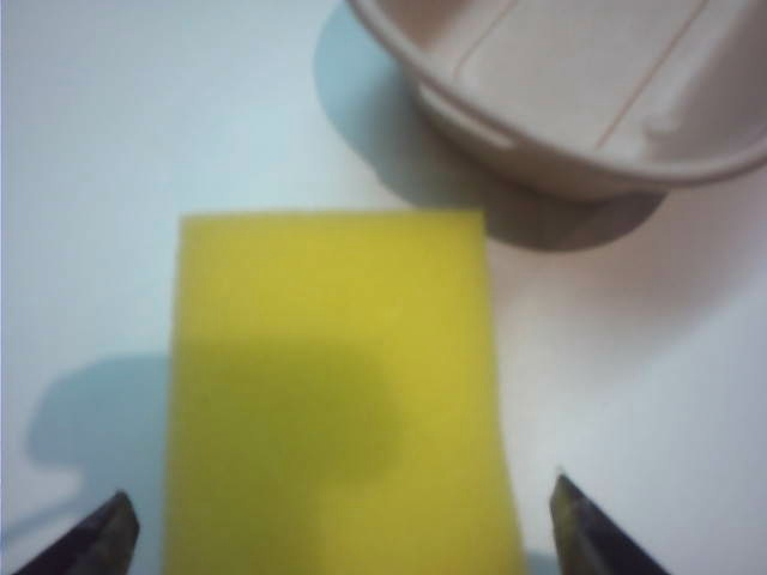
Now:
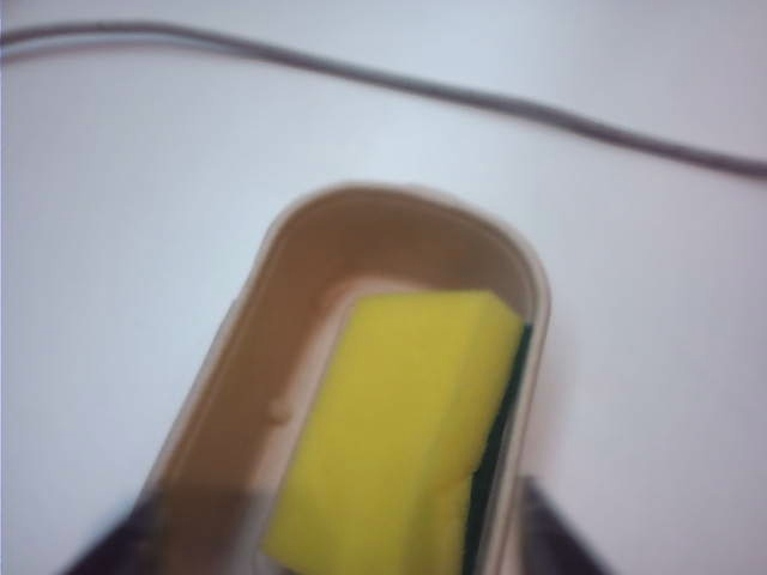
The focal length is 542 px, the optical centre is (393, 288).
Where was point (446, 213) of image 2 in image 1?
out of view
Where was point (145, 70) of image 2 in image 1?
out of view
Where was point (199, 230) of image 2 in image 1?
out of view
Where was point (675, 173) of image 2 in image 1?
out of view
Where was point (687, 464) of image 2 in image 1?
out of view
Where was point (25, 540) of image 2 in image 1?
out of view
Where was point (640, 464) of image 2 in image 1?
out of view
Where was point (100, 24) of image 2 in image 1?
out of view
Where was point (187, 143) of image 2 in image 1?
out of view
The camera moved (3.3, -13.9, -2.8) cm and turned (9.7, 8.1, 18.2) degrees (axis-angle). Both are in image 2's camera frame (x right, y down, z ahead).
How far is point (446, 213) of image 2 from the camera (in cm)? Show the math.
Same point in image 1: out of view, so can't triangulate
Depth by eye ≈ 22.4 cm
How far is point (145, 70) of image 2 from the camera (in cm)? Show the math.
Same point in image 1: out of view, so can't triangulate
Depth by eye ≈ 30.3 cm
